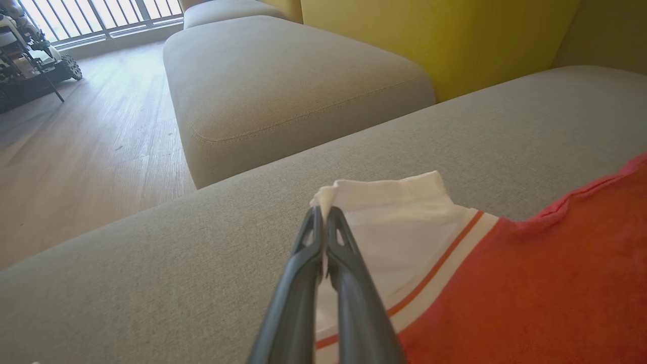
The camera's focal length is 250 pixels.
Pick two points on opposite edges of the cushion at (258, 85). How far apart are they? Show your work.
Physical size ≈ 50.5 cm
Edge pixels: (176, 115), (370, 45)
Size in the image = √((370 − 176)² + (115 − 45)²) = 206 px
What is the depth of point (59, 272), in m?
0.210
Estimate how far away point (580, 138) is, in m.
0.256
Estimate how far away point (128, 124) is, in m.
1.166
